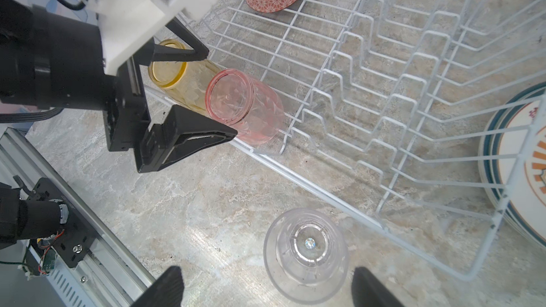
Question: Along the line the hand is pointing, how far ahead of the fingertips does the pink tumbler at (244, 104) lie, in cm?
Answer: about 18.3 cm

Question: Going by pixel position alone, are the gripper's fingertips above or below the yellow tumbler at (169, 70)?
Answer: below

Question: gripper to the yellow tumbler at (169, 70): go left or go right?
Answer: left

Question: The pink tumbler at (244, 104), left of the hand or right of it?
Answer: left

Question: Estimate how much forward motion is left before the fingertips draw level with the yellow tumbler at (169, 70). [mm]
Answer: about 245 mm

